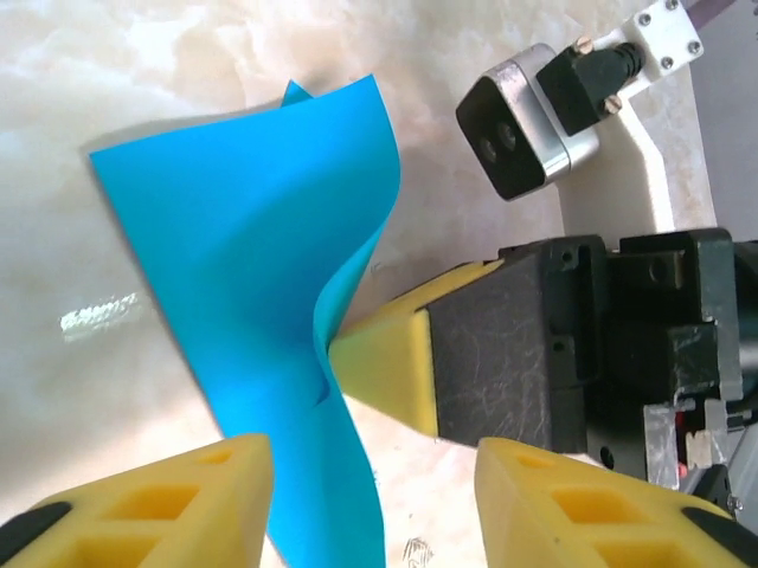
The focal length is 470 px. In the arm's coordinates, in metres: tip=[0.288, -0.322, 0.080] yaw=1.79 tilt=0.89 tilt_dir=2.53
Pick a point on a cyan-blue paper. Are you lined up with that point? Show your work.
Cyan-blue paper: at (254, 215)
Going straight down, the gripper lands at: (234, 415)
Error right in the picture ~ 0.004 m
Error up in the picture ~ 0.062 m
Picture right, in the arm's axes = (cos(yaw), sin(yaw)) = (cos(1.79), sin(1.79)) = (-0.217, 0.976)
Picture up, in the arm's axes = (-sin(yaw), cos(yaw)) = (-0.976, -0.217)
Move = error right * picture right + error up * picture up = 0.004 * (-0.217, 0.976) + 0.062 * (-0.976, -0.217) = (-0.061, -0.010) m
Target = tip + move = (0.288, -0.322) + (-0.061, -0.010) = (0.227, -0.332) m
Length of the move = sqrt((-0.061)**2 + (-0.010)**2) = 0.062 m
Lined up (within 0.02 m)? 0.062 >= 0.02, so no
